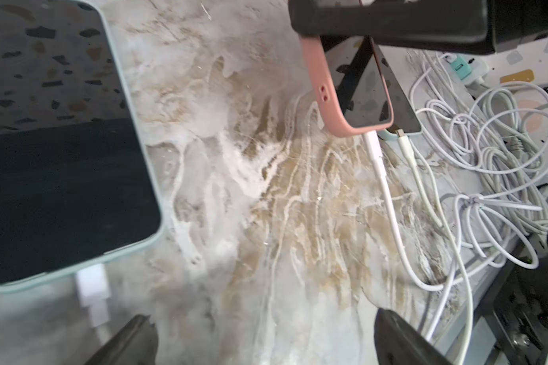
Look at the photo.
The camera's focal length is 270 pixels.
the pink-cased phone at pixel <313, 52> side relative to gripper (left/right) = Right.
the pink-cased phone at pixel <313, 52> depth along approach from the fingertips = 3.2 inches.
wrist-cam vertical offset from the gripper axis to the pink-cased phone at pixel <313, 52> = 3.1 inches up.
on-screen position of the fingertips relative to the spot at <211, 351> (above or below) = Above.
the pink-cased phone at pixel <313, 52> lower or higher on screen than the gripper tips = Higher.
